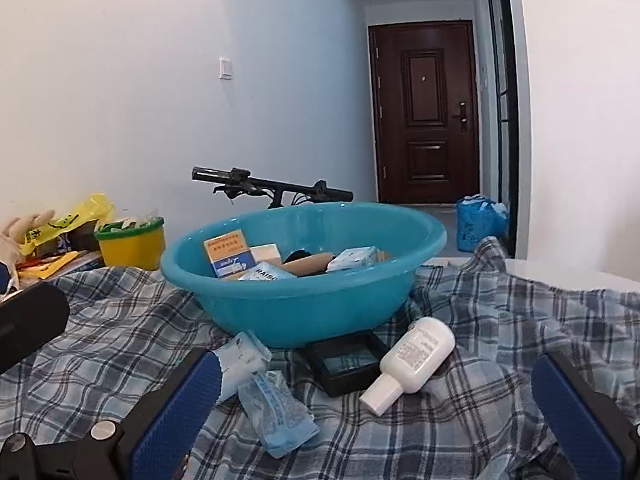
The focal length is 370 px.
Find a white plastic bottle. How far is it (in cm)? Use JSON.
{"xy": [412, 363], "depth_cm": 27.2}
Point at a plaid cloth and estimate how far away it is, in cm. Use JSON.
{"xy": [435, 475], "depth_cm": 20.6}
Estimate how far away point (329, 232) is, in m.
0.59
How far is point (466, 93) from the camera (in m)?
3.84
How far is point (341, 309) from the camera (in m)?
0.34
